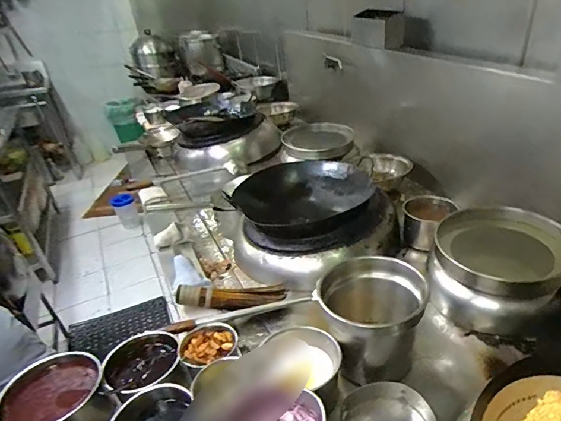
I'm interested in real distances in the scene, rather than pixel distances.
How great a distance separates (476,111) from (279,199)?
118.3cm

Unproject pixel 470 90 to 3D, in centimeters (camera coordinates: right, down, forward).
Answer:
(91.5, -57.2, 185.6)

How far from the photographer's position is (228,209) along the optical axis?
62.21 inches

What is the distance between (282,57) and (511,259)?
223.1 centimetres

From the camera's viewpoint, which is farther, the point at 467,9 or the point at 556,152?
the point at 467,9

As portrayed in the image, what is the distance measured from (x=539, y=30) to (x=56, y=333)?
8.858 ft

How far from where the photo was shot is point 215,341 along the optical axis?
0.850 meters

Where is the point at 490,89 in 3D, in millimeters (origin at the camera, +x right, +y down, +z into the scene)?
(984, -562, 1800)

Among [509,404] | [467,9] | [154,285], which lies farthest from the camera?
[154,285]

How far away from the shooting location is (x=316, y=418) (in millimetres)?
671

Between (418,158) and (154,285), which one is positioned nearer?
(418,158)

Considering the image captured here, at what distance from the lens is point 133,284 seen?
2.700 meters

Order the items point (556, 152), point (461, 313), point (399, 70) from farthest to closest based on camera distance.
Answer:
point (399, 70), point (556, 152), point (461, 313)

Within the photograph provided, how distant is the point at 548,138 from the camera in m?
1.086

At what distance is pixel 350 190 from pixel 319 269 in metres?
0.344

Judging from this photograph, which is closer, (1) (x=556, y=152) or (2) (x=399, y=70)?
(1) (x=556, y=152)

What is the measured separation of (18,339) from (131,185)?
0.738 m

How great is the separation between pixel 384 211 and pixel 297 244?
314 millimetres

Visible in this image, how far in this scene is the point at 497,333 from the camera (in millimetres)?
887

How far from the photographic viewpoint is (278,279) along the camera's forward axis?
46.85 inches

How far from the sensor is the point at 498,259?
100.4cm

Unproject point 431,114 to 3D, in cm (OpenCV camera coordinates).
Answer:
(81.1, -50.5, 207.5)

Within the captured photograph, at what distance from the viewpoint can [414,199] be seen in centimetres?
126.9
